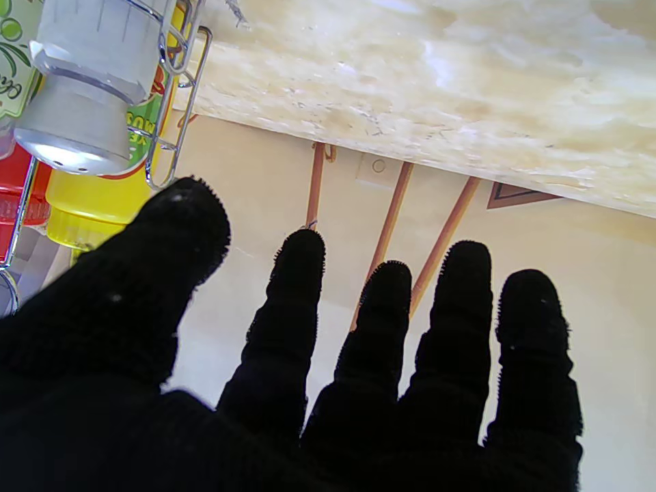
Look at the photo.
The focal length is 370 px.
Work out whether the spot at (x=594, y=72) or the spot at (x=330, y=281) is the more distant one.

the spot at (x=330, y=281)

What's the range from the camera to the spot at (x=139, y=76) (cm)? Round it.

14 cm

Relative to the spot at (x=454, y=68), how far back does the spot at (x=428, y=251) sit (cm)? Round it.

21 cm

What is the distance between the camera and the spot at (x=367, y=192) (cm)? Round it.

41 cm

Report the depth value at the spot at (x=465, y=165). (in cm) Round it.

33 cm

